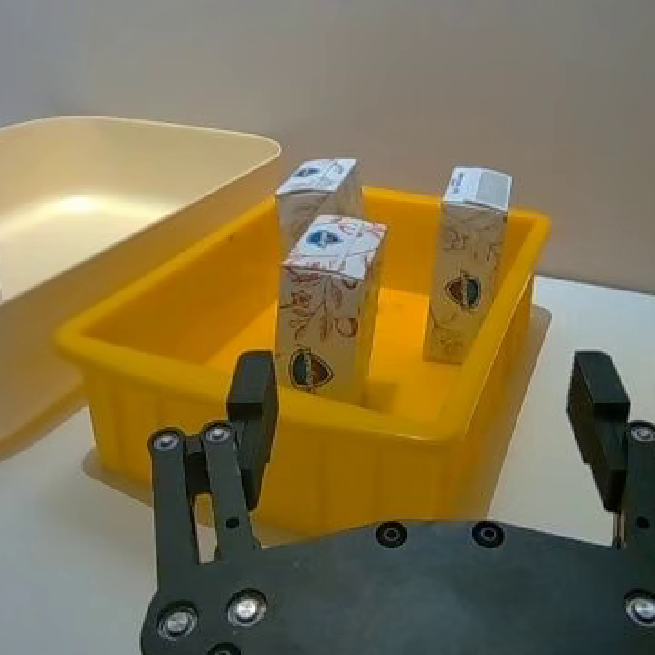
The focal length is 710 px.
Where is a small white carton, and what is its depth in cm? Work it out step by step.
Location: (476, 203)
Edges: (454, 363), (480, 169)
Apparent span = √((480 − 454)² + (363 − 169)²) = 196 px
True span ≈ 11.1 cm
Distance = focal length × true span ÷ apparent span = 710 × 11.1 ÷ 196 = 40.2 cm
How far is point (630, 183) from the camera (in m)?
0.487
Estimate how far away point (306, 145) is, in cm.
56.7
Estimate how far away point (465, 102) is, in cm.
50.7
